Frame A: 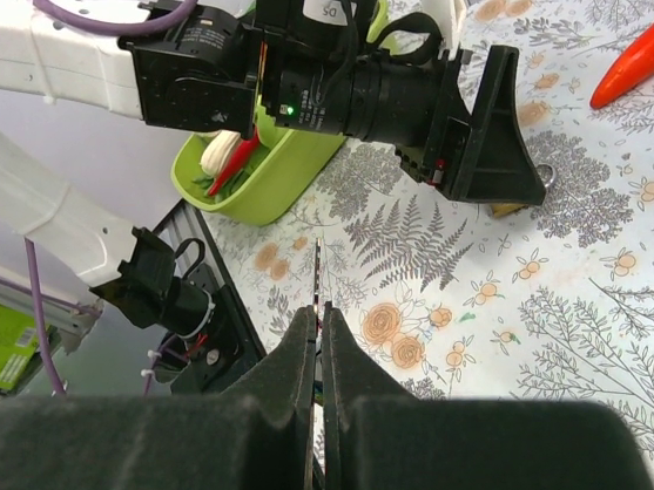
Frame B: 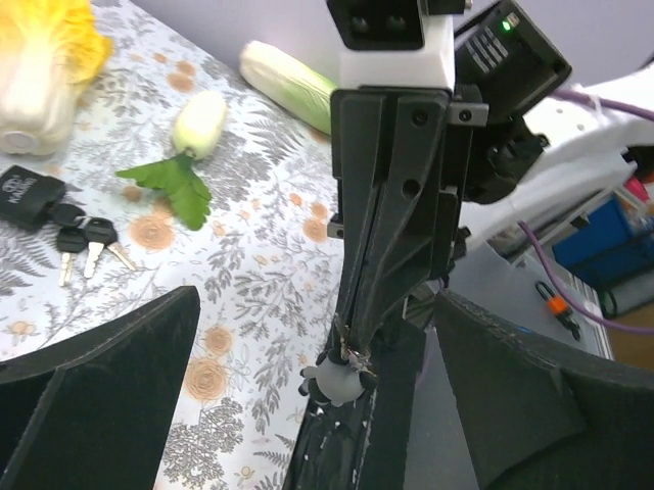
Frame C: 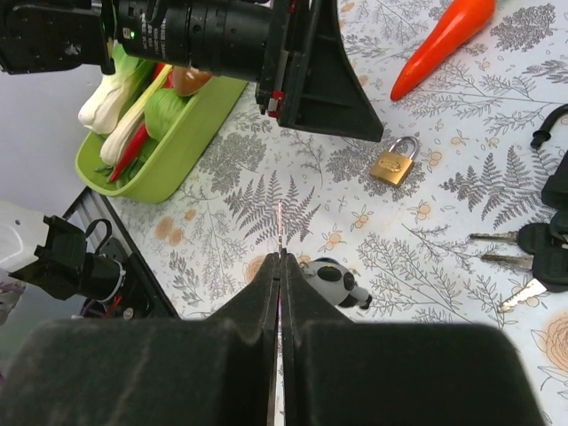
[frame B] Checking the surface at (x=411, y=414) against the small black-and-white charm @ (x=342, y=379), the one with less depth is the small black-and-white charm @ (x=342, y=379).
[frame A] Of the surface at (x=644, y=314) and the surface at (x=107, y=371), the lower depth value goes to the surface at (x=644, y=314).
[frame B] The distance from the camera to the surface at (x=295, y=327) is 18.5 inches.
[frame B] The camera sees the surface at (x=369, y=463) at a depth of 16.5 inches.
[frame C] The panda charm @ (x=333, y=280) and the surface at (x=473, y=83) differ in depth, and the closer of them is the panda charm @ (x=333, y=280).
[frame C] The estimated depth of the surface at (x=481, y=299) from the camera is 10.9 inches.
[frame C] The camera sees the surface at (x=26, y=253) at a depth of 15.8 inches.
